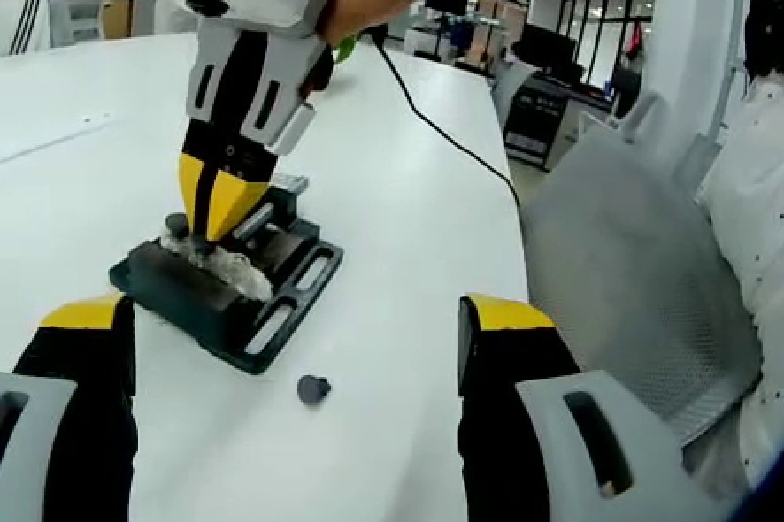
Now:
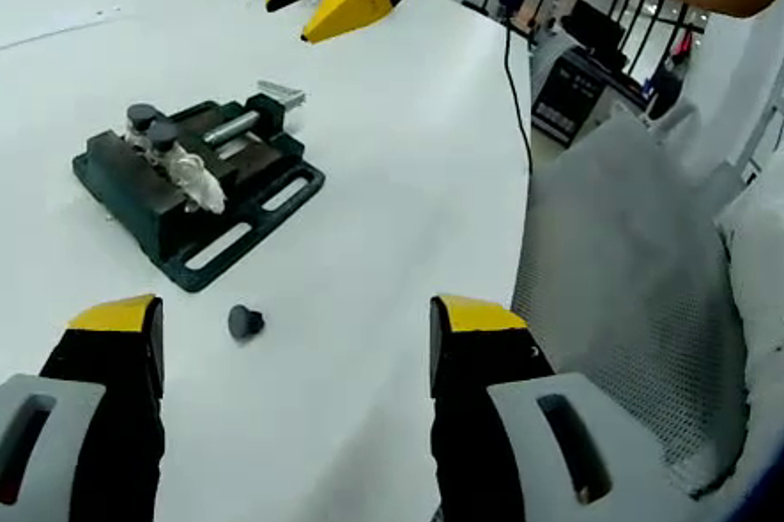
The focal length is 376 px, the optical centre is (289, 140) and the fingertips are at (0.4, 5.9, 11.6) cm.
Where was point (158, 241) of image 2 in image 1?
[221, 336]
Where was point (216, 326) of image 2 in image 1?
[287, 397]
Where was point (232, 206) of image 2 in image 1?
[275, 292]
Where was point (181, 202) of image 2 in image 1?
[236, 298]
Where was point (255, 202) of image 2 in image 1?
[289, 284]
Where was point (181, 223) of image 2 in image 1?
[239, 317]
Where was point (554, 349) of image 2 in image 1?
[578, 350]
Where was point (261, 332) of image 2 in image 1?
[329, 395]
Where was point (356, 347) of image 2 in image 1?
[409, 391]
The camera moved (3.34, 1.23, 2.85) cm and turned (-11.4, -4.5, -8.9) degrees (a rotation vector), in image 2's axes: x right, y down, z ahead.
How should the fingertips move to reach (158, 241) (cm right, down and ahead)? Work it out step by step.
Match in image 1: (221, 336)
Lens distortion: significant, but it mostly cancels in the depth
Without the rotation = (221, 336) rotated by (11.4, 4.5, 8.9) degrees = (234, 238)
Parallax in x = 234 - 158 = 76 px
Pixels from centre = 234 - 289 = -55 px
Depth = (focal length · move right - pixels from centre · move ahead) / parallax = (376 · 3.34 - (-55) · 2.85) / 76 = (1255.84 - (-156.75)) / 76 = 1412.59 / 76 = 18.6 cm
Right of the camera ≈ -7.0 cm
Down from the camera ≈ 5.4 cm
From the fingertips = (right, down, depth) - fingertips = (-7.0, 5.4, 18.6) - (0.4, 5.9, 11.6) = (-7.4, -0.5, 7.0) cm
If I closed now, would that point be between the fingertips? no
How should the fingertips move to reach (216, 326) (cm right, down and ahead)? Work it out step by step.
Match in image 1: (287, 397)
Lens distortion: significant, but it mostly cancels in the depth
Without the rotation = (287, 397) rotated by (11.4, 4.5, 8.9) degrees = (285, 298)
Parallax in x = 285 - 216 = 69 px
Pixels from centre = 285 - 289 = -4 px
Depth = (focal length · move right - pixels from centre · move ahead) / parallax = (376 · 3.34 - (-4) · 2.85) / 69 = (1255.84 - (-11.4)) / 69 = 1267.24 / 69 = 18.4 cm
Right of the camera ≈ -4.0 cm
Down from the camera ≈ 10.1 cm
From the fingertips = (right, down, depth) - fingertips = (-4.0, 10.1, 18.4) - (0.4, 5.9, 11.6) = (-4.4, 4.2, 6.8) cm
If I closed now, would that point be between the fingertips? no
